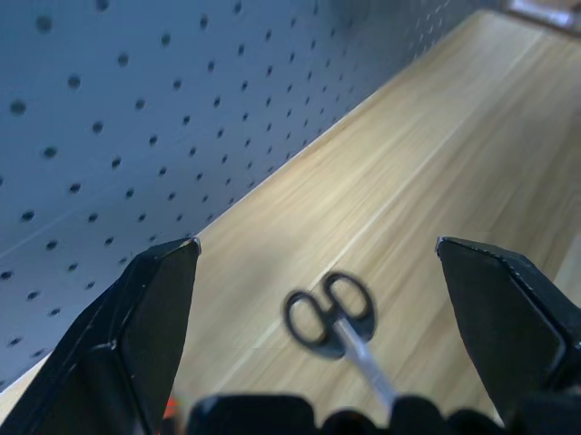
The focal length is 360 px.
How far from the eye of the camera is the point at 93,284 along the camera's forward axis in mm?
238

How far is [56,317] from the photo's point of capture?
23.1 cm

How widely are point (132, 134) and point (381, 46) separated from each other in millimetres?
274

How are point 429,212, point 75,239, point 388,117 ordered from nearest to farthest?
1. point 75,239
2. point 429,212
3. point 388,117

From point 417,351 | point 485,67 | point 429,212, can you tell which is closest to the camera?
point 417,351

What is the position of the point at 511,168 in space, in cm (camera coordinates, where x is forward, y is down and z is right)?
(34.9, -5.1, 21.8)

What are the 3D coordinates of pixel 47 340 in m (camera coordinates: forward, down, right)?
(0.236, 0.081, -0.162)

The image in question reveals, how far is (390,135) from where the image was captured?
0.368 metres

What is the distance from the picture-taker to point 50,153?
16.6 cm

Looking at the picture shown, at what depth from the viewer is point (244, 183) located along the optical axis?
1.005ft

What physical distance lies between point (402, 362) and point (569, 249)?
0.595 ft

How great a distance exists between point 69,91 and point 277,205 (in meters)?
0.186

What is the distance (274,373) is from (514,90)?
426 millimetres

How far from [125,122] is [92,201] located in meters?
0.050

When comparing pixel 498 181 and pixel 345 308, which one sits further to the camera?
pixel 498 181

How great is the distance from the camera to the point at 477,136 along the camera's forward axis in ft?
1.227

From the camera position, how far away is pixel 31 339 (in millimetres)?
225

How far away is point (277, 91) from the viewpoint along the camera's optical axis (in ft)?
0.877

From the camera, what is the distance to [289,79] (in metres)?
0.270

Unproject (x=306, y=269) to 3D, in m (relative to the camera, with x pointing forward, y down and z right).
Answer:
(0.281, 0.039, 0.013)

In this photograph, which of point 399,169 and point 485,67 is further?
point 485,67

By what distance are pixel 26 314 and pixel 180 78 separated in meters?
0.167

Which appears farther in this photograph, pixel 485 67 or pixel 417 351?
pixel 485 67
